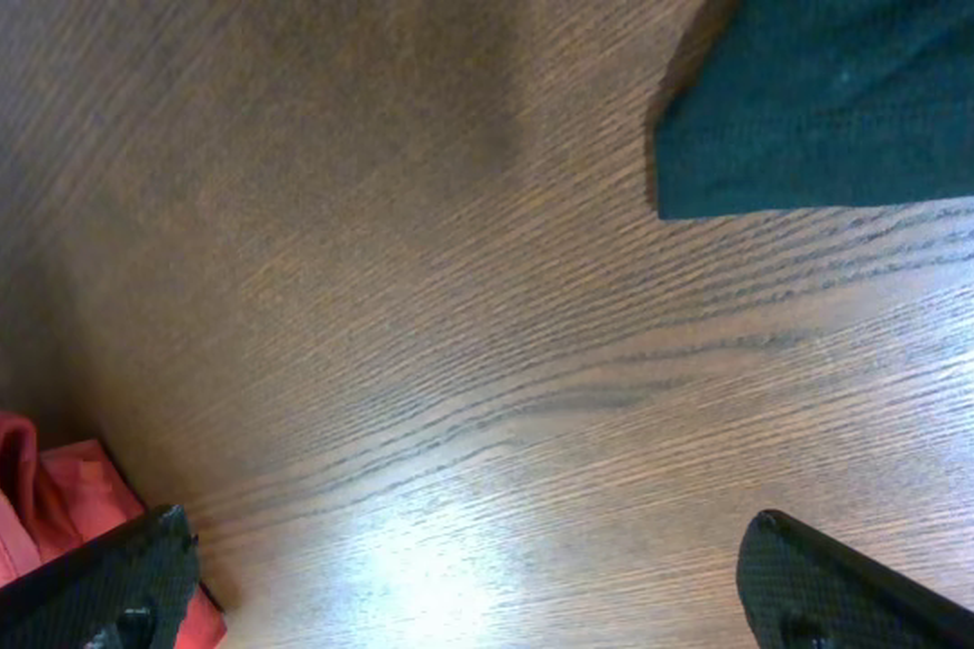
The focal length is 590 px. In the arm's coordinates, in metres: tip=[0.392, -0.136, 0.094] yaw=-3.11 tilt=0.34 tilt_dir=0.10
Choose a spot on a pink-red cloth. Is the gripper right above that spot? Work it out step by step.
Pink-red cloth: pixel (45, 493)
Spot straight below the gripper: (579, 297)
Offset right in the image ≈ -0.271 m
Offset up in the image ≈ -0.146 m
Image right, in the arm's axes = (cos(yaw), sin(yaw)) = (cos(-3.11), sin(-3.11)) = (-1.000, -0.032)
Image up, in the arm's axes = (-sin(yaw), cos(yaw)) = (0.032, -1.000)
Move = offset right × image right + offset up × image up = -0.271 × (-1.000, -0.032) + (-0.146) × (0.032, -1.000) = (0.266, 0.155) m
Target = tip + move = (0.392, -0.136) + (0.266, 0.155) = (0.658, 0.019) m
Length of the move = √(0.266² + 0.155²) = 0.308 m
Lined up (within 0.02 m)? 0.308 ≥ 0.02, so no
